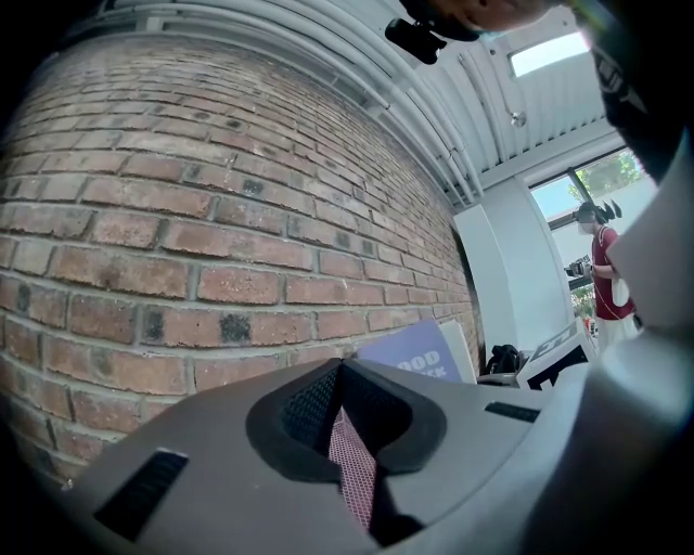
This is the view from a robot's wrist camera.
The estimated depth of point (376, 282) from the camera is 39.2 cm.
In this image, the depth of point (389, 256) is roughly 46.3 cm.
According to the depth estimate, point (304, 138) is 37.0 cm from the camera.
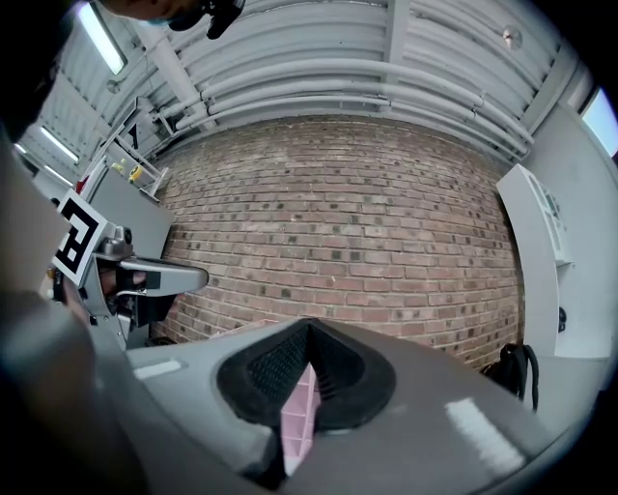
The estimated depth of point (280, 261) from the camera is 63.0 cm.
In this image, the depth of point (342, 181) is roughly 73.7 cm.
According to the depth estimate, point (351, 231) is 64.2 cm from the camera.
